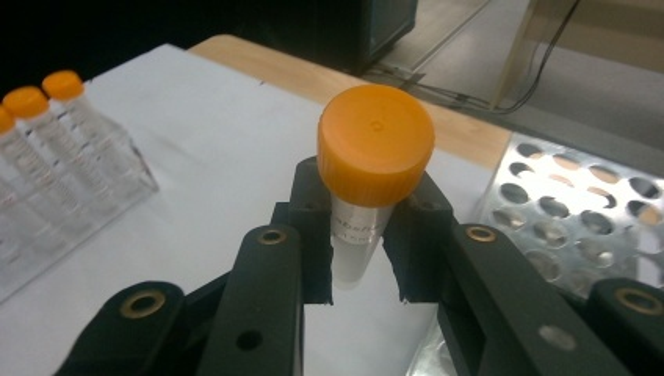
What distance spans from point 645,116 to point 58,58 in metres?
2.186

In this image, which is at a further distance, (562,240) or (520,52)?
(520,52)

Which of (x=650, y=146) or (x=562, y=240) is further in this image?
(x=650, y=146)

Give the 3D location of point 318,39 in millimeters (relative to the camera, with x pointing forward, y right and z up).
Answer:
(1457, -55, 634)

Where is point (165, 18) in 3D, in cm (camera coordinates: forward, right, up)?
(117.6, -57.9, 59.1)

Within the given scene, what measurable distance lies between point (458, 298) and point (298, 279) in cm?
3.6

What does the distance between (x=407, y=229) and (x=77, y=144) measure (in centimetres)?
28.0

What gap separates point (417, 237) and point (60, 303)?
29.2 cm

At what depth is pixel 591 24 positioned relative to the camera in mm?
1089

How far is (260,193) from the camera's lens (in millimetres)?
320

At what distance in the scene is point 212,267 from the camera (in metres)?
0.269

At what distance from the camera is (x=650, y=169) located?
1.270 metres

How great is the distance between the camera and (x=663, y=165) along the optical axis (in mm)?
1287

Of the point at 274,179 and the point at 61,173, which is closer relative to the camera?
the point at 61,173

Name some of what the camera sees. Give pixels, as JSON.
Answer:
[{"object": "orange cap", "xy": [375, 144]}]

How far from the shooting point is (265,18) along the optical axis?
1.436m

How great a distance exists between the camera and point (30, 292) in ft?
0.844

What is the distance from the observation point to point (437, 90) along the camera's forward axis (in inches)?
65.19
